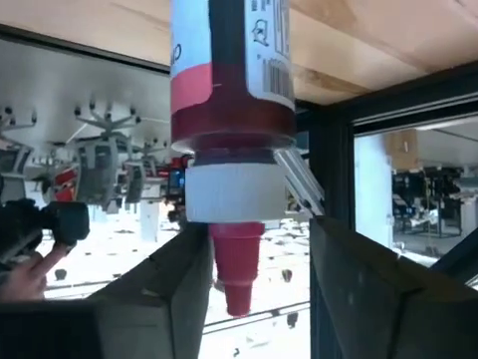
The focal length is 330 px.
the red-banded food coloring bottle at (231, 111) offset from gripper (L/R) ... left 1.3 centimetres
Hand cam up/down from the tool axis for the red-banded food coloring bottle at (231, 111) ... up
